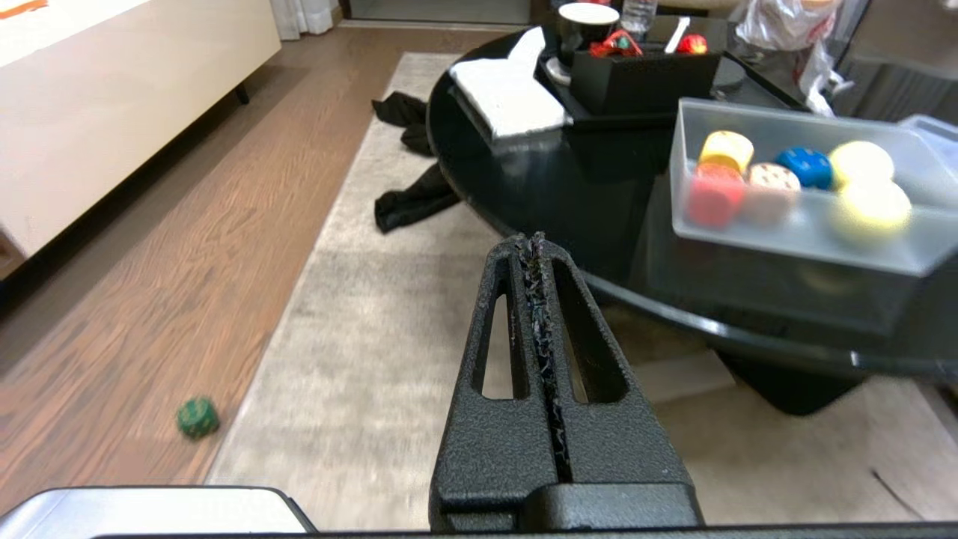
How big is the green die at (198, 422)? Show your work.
Real size ≈ 6.3 cm
Edge pixels: (187, 399), (205, 436)
Apparent size = √((205 - 187)² + (436 - 399)²) = 41 px
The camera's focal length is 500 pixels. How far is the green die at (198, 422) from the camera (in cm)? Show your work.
Distance from the camera = focal length · real size / apparent size = 500 · 6.3 / 41 = 76.8 cm
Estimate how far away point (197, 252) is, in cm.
110.8
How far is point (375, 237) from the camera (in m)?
1.145
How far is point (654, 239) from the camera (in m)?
0.497
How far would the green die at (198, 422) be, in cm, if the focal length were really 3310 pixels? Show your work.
Distance from the camera = focal length · real size / apparent size = 3310 · 6.3 / 41 = 508.6 cm
